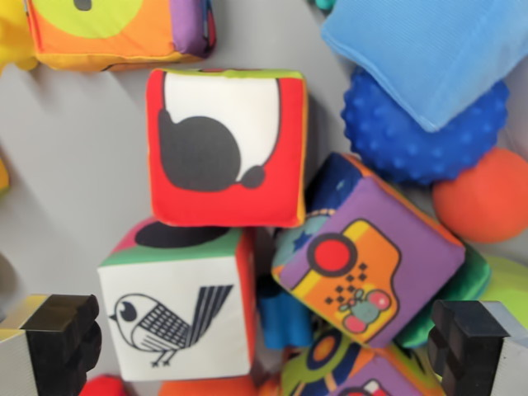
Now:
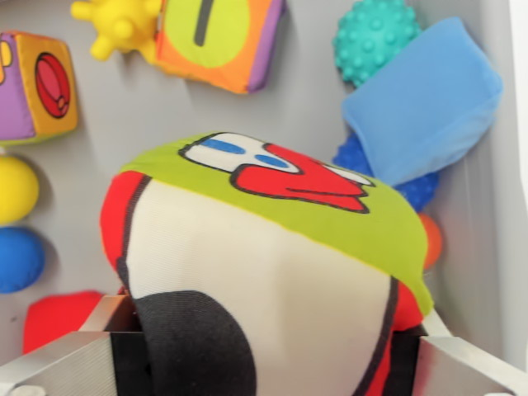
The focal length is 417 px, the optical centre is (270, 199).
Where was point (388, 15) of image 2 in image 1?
out of view
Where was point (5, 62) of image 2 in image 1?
out of view
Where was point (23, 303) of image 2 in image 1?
out of view
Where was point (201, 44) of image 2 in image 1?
[88, 7]
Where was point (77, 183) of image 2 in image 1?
[38, 250]
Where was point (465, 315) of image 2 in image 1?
out of view
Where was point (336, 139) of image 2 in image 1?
[339, 86]
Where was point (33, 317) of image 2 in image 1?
out of view
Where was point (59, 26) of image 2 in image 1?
out of view
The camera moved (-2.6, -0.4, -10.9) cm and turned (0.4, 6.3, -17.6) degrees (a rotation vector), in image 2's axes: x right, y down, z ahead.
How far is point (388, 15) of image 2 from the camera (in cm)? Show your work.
Same point in image 1: out of view, so can't triangulate
Depth ≈ 31.0 cm
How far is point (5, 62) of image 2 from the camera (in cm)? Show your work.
Same point in image 1: out of view, so can't triangulate
Depth ≈ 29.9 cm
